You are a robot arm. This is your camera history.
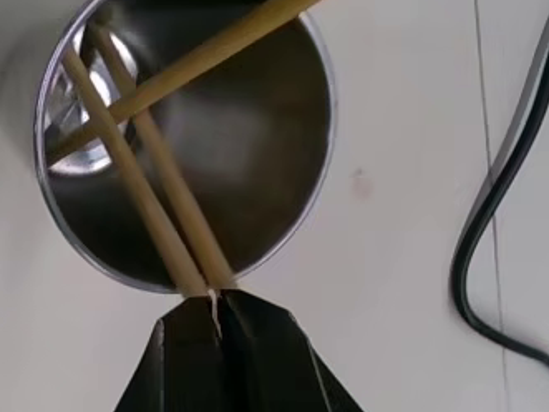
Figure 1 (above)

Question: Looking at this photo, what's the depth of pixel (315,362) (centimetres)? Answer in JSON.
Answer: {"result_cm": 7.6}

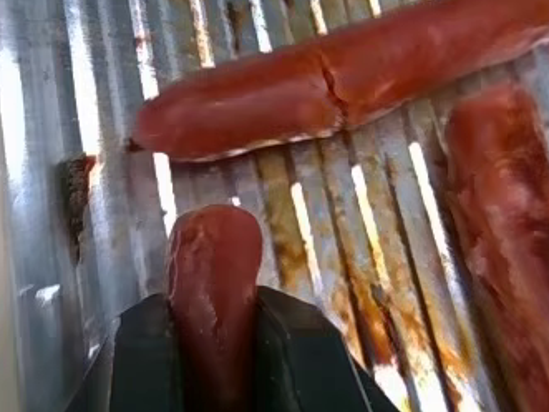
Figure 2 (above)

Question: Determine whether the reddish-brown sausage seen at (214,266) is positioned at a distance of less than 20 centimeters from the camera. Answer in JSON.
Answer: {"result": true}

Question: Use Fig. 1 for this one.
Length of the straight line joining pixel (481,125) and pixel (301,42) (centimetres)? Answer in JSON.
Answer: {"result_cm": 17.7}

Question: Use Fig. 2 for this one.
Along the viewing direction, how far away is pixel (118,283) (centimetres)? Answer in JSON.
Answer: {"result_cm": 11.9}

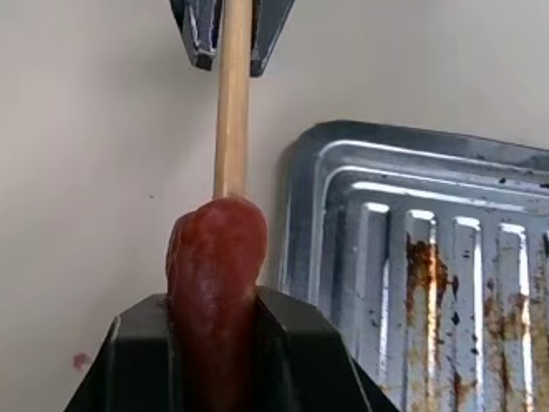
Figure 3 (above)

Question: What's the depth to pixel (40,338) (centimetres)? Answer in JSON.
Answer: {"result_cm": 16.3}

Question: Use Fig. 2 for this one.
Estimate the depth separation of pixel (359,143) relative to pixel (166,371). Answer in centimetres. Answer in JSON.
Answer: {"result_cm": 6.9}

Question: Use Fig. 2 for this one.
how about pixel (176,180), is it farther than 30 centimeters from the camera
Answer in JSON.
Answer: {"result": false}

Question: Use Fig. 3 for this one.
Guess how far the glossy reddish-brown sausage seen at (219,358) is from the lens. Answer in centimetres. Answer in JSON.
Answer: {"result_cm": 8.2}

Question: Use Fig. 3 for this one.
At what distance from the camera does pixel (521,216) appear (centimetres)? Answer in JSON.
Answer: {"result_cm": 19.7}

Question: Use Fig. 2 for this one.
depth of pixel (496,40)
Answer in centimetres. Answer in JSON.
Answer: {"result_cm": 13.6}

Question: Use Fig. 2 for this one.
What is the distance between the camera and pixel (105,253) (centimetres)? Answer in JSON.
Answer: {"result_cm": 12.1}

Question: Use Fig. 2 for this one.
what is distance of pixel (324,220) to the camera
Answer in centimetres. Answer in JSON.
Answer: {"result_cm": 13.2}

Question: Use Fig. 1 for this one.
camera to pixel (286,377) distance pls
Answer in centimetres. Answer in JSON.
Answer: {"result_cm": 7.2}

